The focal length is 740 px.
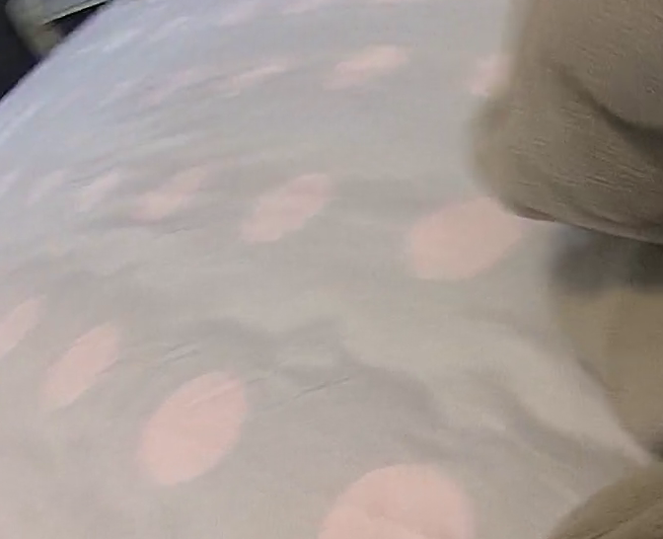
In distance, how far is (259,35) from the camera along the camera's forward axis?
0.792 meters

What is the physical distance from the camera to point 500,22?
56.4 centimetres

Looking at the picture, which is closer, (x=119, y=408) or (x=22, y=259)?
(x=119, y=408)

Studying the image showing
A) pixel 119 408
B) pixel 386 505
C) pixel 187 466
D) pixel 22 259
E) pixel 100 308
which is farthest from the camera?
pixel 22 259

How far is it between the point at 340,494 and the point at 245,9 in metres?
0.743

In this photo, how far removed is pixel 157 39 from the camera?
99.3 cm

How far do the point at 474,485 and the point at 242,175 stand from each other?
1.122ft

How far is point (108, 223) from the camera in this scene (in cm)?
61.7

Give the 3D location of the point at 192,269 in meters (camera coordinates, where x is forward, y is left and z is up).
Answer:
(0.489, 0.092, 0.003)

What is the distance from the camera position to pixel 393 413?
31.9 cm

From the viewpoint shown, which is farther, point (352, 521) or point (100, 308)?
point (100, 308)

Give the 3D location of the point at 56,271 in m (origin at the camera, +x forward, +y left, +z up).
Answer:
(0.603, 0.235, 0.008)

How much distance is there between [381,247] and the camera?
1.341 feet

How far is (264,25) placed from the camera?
81.1 cm

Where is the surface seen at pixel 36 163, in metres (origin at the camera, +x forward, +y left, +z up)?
(0.869, 0.371, 0.145)

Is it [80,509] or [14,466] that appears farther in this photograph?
[14,466]

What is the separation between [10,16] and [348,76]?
1838 millimetres

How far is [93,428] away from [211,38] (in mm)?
578

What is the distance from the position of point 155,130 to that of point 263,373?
1.376 feet

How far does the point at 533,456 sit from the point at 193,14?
2.974 ft

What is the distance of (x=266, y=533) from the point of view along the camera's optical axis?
306 millimetres

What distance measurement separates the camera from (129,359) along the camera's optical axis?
0.453m

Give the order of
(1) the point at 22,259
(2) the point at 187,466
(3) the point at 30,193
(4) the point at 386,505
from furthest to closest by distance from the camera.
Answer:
1. (3) the point at 30,193
2. (1) the point at 22,259
3. (2) the point at 187,466
4. (4) the point at 386,505
